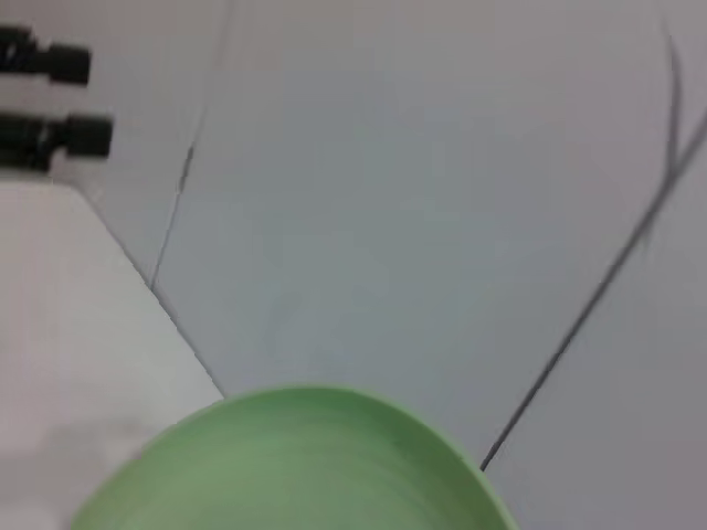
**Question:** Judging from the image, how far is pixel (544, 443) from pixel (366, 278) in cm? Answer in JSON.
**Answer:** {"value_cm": 16.1}

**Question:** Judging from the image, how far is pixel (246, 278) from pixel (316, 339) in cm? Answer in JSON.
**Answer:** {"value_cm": 10.2}

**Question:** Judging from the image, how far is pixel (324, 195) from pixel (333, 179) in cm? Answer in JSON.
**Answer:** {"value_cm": 1.5}

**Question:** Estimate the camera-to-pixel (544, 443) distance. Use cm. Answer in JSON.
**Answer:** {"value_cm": 36.8}

